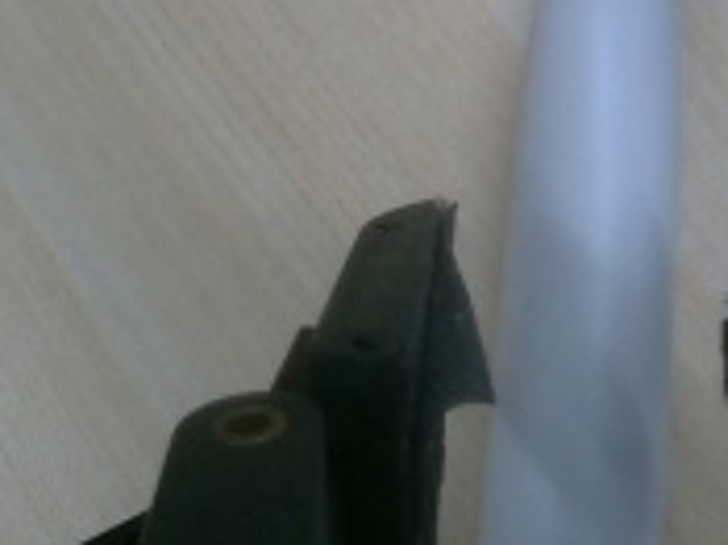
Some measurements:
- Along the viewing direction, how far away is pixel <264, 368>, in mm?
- Looks like 149 mm.
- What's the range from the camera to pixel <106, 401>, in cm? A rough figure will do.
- Roughly 15 cm from the viewpoint.
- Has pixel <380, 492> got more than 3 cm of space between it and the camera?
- yes
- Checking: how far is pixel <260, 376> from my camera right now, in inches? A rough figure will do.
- It's 6 in away.
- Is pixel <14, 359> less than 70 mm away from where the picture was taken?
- no
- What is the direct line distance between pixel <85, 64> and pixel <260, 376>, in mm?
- That's roughly 61 mm.
